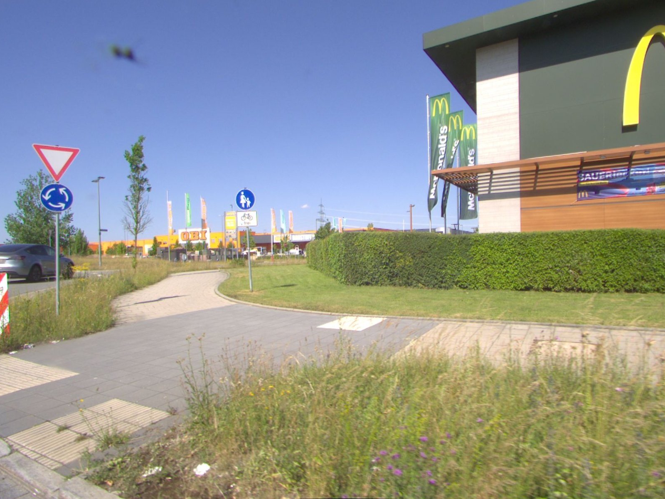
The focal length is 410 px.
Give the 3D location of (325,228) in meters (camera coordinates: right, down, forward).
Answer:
(-0.85, -2.54, 50.60)

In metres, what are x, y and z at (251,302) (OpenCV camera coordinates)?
(-1.98, 1.26, 10.07)

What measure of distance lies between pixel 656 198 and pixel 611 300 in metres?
7.56

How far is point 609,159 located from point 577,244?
6.80 meters

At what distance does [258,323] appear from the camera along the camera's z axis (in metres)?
7.80

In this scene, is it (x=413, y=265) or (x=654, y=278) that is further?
(x=413, y=265)

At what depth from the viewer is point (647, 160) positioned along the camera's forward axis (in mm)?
13418

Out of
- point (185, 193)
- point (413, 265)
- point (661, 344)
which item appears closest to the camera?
point (661, 344)

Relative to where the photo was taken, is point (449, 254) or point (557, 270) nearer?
point (557, 270)

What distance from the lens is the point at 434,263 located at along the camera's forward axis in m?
11.4

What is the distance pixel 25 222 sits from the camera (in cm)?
5027

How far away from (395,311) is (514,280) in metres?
3.87

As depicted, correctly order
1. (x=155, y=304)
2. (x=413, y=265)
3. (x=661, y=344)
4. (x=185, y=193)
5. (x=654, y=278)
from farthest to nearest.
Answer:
(x=185, y=193), (x=413, y=265), (x=155, y=304), (x=654, y=278), (x=661, y=344)

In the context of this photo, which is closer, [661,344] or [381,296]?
[661,344]

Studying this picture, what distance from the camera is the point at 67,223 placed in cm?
5059

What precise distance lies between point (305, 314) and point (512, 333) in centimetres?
412

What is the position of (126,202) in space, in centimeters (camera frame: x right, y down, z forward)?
(-958, -212, 1939)

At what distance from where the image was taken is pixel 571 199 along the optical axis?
1460 centimetres

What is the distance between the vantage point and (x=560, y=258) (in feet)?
31.2

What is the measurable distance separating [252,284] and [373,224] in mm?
46755

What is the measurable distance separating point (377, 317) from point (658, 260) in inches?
247

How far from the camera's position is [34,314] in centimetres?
793

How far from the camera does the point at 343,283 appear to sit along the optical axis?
45.2ft
